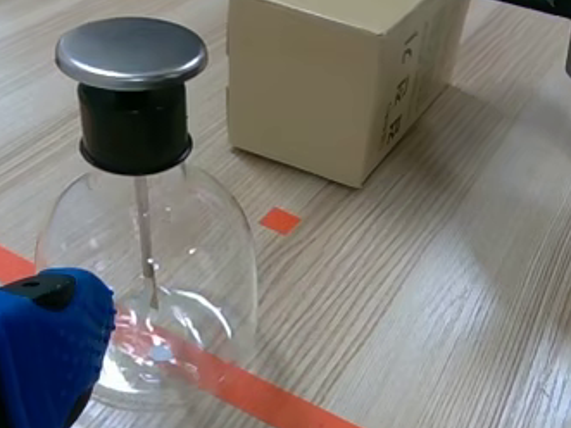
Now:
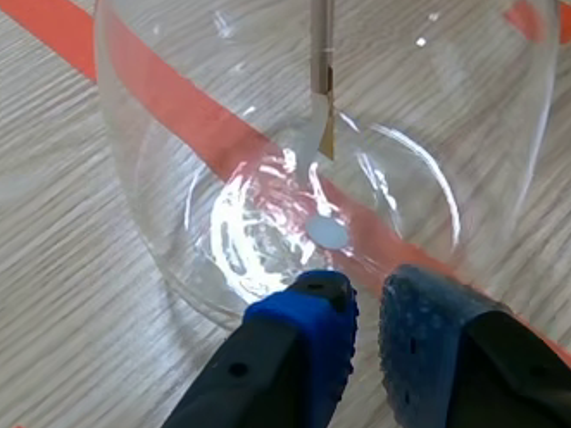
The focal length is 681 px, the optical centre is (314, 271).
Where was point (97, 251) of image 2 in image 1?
hidden
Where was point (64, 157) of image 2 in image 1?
out of view
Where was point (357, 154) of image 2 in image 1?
[173, 308]
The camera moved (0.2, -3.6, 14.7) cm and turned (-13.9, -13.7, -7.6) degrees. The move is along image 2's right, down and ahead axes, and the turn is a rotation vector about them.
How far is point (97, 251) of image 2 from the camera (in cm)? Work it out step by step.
In image 1: hidden, so can't triangulate
Estimated depth ≈ 18.5 cm
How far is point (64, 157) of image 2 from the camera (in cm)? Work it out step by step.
In image 1: out of view, so can't triangulate
Estimated depth ≈ 20.4 cm
